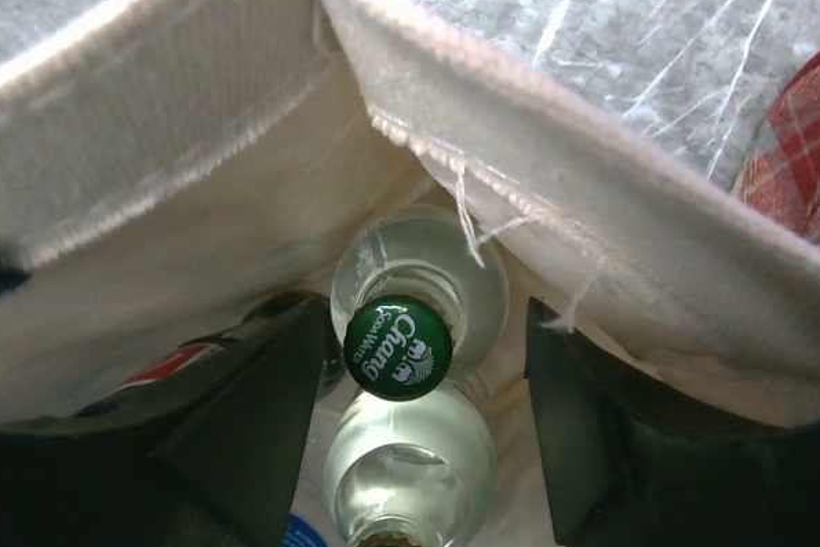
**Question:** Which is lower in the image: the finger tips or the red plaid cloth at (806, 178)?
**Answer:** The finger tips are lower in the image.

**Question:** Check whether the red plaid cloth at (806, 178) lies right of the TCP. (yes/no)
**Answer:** Yes.

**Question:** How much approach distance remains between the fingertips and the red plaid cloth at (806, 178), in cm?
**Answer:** The red plaid cloth at (806, 178): 12.1 cm.

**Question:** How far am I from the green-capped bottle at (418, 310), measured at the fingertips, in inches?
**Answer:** That's about 0.8 in.

